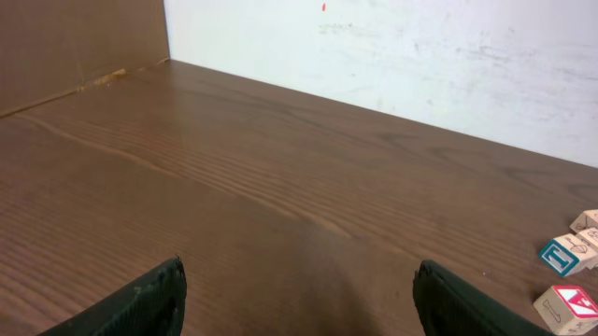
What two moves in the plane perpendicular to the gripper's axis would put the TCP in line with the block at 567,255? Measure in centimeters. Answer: 27.5 to the right, then 14.5 down
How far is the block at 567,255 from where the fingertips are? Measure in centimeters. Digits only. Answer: 35.4
